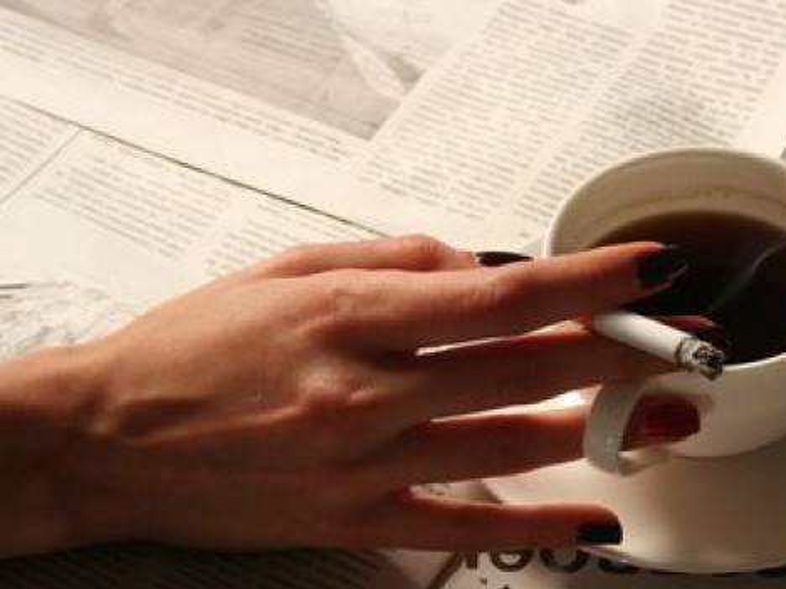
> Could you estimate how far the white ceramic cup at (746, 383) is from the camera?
Roughly 418 mm.
